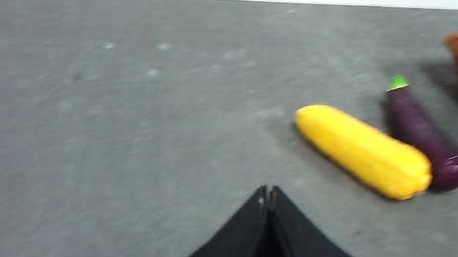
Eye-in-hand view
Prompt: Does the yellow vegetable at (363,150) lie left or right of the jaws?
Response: right

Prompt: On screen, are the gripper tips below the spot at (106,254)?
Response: no

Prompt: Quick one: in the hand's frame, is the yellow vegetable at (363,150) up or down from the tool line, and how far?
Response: down by 0.086 m

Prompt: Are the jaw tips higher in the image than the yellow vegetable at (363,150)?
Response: no

